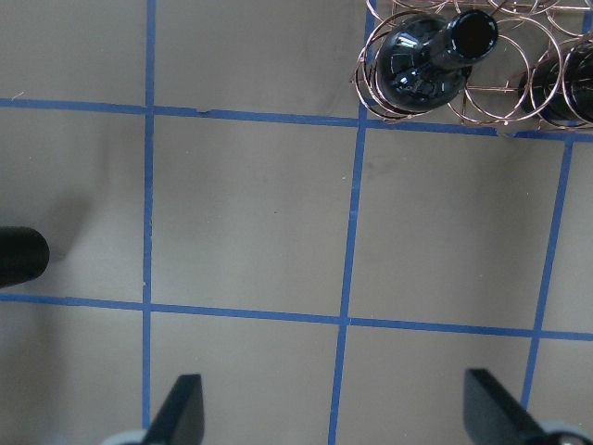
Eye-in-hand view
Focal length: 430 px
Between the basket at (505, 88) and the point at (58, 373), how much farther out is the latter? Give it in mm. The gap is 76 millimeters.
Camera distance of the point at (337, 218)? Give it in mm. 510 millimeters, roughly.
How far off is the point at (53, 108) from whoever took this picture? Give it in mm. I'd estimate 495 millimeters.
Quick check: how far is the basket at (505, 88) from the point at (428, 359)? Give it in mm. About 334 millimeters.
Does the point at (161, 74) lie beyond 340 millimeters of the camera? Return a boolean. true
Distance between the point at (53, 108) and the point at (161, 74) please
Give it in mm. They're about 134 millimeters apart.
